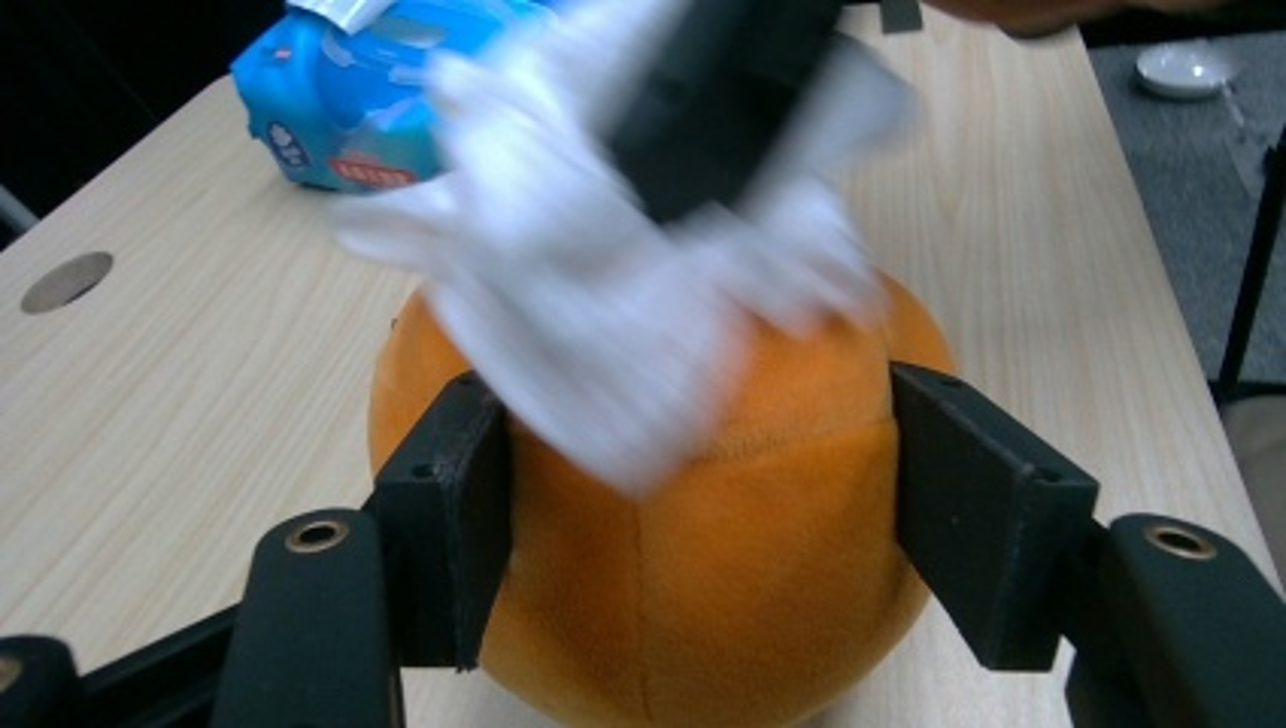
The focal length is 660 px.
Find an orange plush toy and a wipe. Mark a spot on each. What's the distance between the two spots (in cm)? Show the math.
Orange plush toy: pixel (708, 599), depth ≈ 8.5 cm
Wipe: pixel (595, 304), depth ≈ 8.1 cm
Difference across the image ≈ 4.0 cm
Depth difference = 8.5 − 8.1 = 0.4 cm
Total distance = √(difference across the image² + depth difference²) = √(4.0² + 0.4²) = 4.0 cm
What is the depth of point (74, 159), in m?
1.420
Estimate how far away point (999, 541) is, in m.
0.073
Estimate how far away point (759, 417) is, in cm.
8.6
